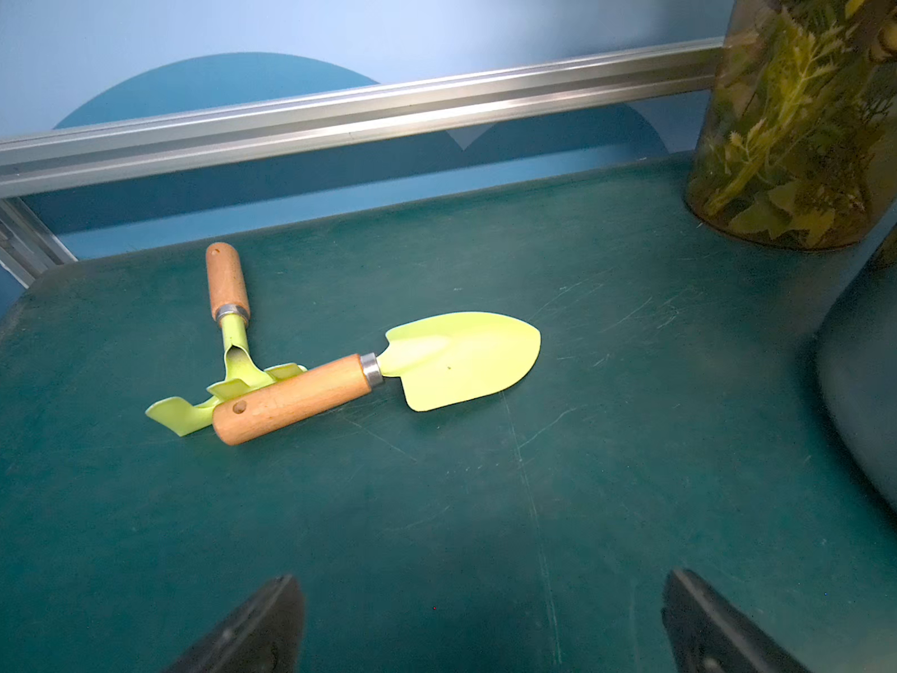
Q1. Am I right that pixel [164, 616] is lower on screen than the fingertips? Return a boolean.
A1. True

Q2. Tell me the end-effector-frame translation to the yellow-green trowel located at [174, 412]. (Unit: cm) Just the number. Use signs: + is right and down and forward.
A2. [-16.2, 2.8, 9.8]

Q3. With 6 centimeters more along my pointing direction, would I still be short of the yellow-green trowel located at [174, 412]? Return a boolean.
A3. True

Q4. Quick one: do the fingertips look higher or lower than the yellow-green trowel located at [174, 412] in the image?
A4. Lower

